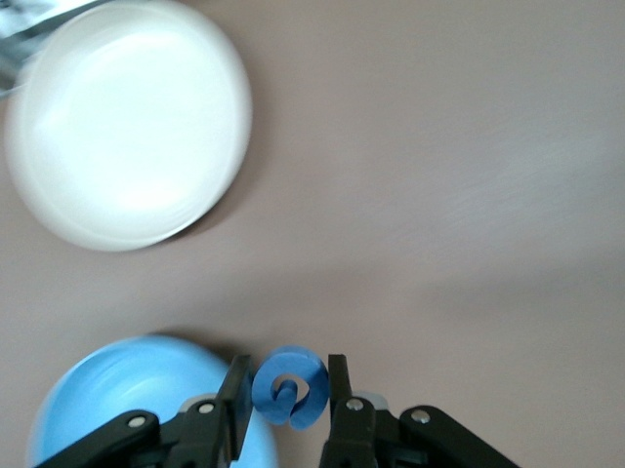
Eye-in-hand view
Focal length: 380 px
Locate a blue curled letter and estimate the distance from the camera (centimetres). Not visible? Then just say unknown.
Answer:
[289, 388], 14.9 cm
